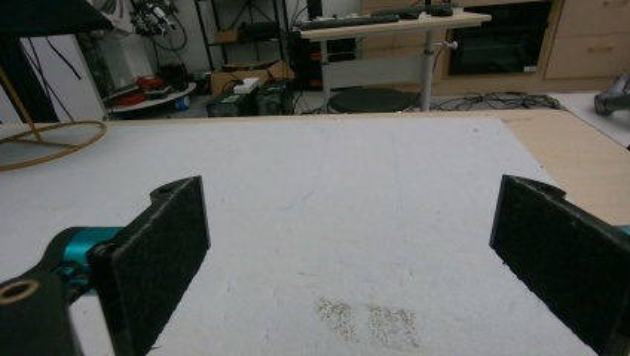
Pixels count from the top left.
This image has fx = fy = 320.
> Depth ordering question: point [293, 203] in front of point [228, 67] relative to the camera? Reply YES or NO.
YES
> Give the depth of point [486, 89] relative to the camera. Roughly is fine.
It's about 2.6 m away.
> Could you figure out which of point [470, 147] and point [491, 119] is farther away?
The farther one is point [491, 119].
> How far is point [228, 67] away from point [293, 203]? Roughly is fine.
I get 2.9 m.
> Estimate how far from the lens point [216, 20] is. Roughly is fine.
The depth is 3.2 m.
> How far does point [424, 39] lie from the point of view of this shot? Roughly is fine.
I'd estimate 2.4 m.
